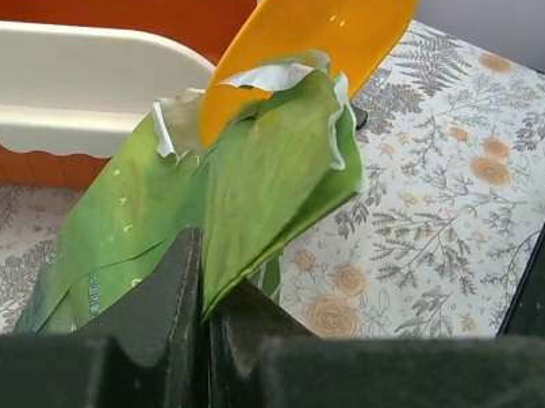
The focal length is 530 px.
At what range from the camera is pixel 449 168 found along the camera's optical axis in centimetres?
56.1

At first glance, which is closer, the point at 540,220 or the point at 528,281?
the point at 528,281

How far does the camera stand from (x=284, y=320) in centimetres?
8.6

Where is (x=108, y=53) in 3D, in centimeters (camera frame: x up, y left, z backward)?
(10.0, 10.9, -33.8)

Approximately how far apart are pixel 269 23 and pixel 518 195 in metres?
0.408

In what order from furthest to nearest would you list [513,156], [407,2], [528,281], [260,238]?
[513,156]
[528,281]
[407,2]
[260,238]

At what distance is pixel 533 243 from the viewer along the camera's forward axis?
0.513 metres

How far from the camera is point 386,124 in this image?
591 mm

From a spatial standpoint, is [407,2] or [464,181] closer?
[407,2]

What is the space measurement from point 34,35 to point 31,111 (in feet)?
0.180

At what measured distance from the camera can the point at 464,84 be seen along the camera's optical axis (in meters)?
0.670

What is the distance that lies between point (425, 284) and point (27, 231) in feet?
1.091

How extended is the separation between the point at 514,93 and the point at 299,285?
412mm

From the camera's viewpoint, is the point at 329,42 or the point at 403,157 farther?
the point at 403,157

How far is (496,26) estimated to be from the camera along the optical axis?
76.1 centimetres

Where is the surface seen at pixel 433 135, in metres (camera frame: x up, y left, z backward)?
(0.074, -0.172, -0.593)

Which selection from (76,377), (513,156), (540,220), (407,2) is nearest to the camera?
(76,377)

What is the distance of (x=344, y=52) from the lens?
238mm

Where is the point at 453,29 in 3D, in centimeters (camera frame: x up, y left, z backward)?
(25.4, -26.1, -79.1)

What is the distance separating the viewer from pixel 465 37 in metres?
0.790

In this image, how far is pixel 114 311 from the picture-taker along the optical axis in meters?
0.086

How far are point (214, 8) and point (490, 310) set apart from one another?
39.6 cm

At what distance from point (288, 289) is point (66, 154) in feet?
0.659
